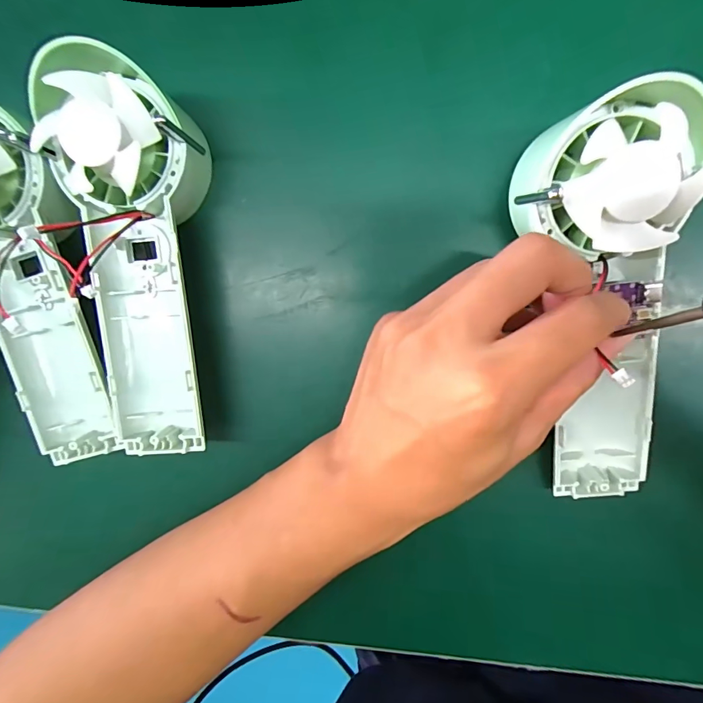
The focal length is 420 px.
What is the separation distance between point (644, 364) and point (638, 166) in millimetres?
88

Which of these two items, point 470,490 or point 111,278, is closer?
point 470,490

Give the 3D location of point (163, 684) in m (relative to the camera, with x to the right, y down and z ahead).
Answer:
(-0.083, 0.147, 0.185)

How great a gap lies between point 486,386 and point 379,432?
5.3 centimetres

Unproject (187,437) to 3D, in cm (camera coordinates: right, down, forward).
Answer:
(-8.0, 4.2, 20.2)

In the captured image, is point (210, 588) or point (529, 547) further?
point (529, 547)

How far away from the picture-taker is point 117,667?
0.581 feet

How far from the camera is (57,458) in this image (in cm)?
20.7

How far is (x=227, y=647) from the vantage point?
194 millimetres

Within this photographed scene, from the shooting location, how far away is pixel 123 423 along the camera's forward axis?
201mm

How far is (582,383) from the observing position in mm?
168

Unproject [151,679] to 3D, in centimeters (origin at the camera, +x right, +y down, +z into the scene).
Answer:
(-8.7, 14.3, 18.2)

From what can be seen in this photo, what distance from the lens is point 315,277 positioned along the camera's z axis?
0.216m

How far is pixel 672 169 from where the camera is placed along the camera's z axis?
0.484ft

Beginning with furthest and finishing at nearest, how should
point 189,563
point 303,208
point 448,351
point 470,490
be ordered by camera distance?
point 303,208
point 189,563
point 470,490
point 448,351

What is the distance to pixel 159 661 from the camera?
0.180 metres

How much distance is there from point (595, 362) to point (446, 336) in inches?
2.77

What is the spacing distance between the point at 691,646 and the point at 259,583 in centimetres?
23.9

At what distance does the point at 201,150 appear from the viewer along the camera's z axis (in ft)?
0.653

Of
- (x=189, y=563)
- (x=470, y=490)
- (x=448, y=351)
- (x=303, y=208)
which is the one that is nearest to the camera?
(x=448, y=351)

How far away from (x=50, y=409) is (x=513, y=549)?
9.96 inches

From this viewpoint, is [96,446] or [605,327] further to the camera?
[96,446]

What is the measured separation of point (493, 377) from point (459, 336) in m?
0.018
